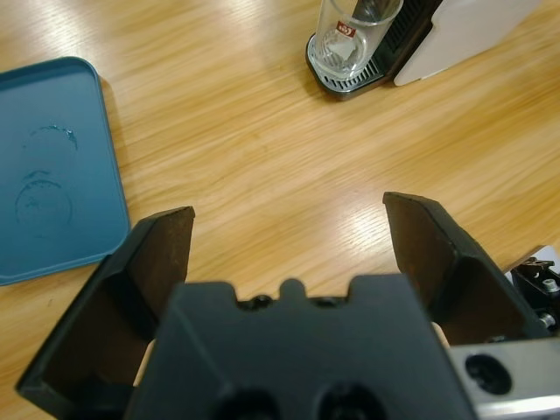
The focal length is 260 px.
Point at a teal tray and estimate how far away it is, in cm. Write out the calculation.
Pixel: (52, 193)
Opposite edges: (64, 58), (64, 269)
Size in pixels = 269 - 58 = 211 px
True size ~ 23.8 cm
Distance from the camera = focal length * true size / size in pixels = 260 * 23.8 / 211 = 29.3 cm
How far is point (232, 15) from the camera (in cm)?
32.5
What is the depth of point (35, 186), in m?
0.279
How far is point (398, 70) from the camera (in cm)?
30.5
